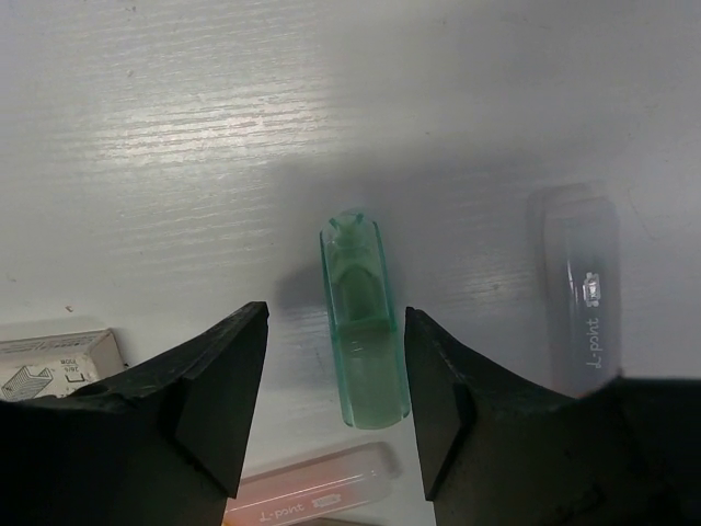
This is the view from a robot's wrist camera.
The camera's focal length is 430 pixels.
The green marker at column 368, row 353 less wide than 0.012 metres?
no
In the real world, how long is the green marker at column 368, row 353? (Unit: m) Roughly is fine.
approximately 0.08 metres
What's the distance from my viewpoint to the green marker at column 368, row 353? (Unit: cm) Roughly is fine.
approximately 15 centimetres
